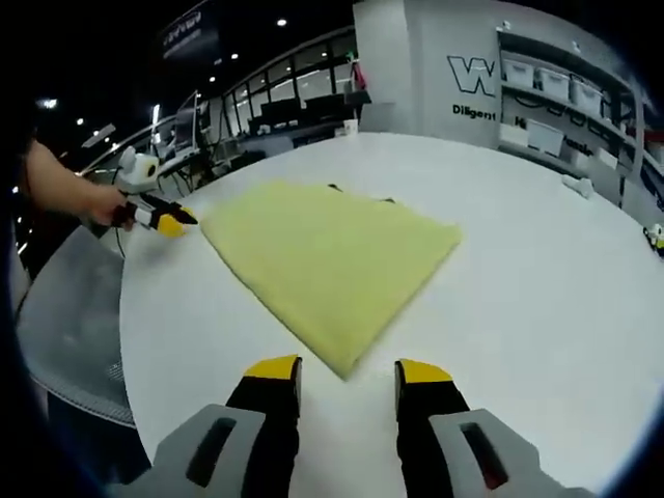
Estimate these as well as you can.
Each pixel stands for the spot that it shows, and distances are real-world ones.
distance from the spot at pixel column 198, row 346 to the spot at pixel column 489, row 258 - 30.5 centimetres
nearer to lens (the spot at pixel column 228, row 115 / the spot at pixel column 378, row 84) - The spot at pixel column 378, row 84
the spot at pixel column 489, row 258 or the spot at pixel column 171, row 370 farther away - The spot at pixel column 489, row 258
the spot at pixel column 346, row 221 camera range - 28.1 centimetres
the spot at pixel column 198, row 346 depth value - 15.6 centimetres
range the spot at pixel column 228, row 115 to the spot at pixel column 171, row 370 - 738.5 centimetres
